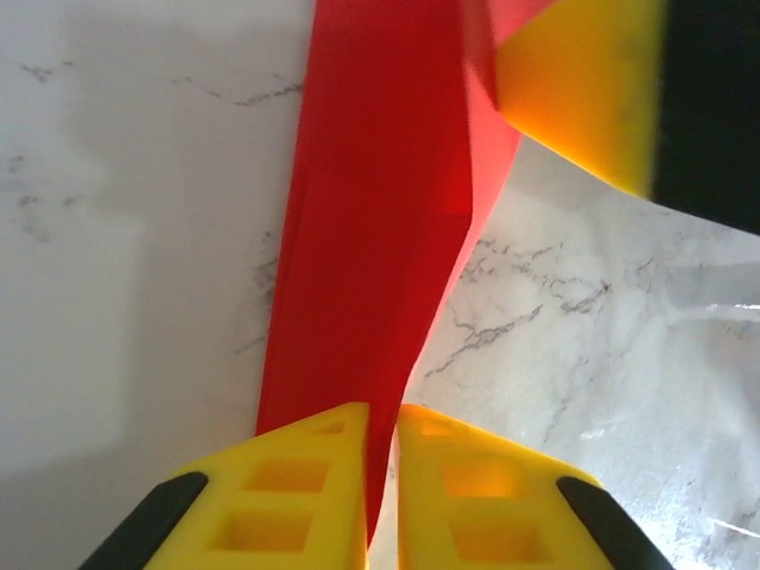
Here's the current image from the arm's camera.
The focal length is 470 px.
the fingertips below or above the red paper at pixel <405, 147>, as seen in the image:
below
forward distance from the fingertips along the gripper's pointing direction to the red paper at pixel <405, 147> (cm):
3.0
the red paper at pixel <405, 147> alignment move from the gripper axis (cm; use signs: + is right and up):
[0.4, 4.9]
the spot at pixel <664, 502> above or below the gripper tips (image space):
below
